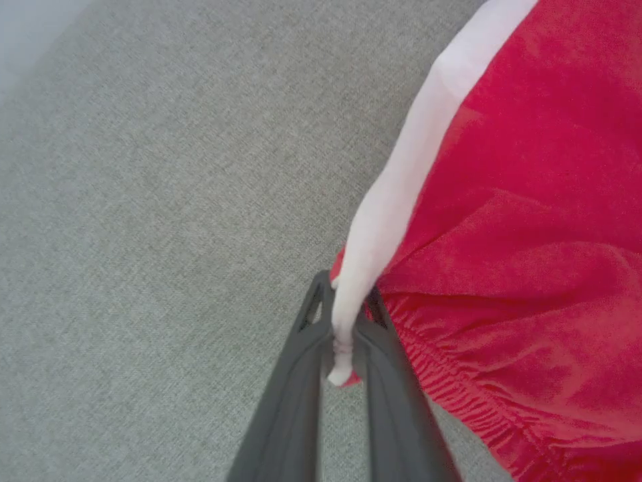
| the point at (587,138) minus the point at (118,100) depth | -7 centimeters |
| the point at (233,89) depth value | 18 centimeters |
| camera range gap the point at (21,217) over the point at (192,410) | 4 centimeters |
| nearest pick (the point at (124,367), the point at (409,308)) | The point at (409,308) |
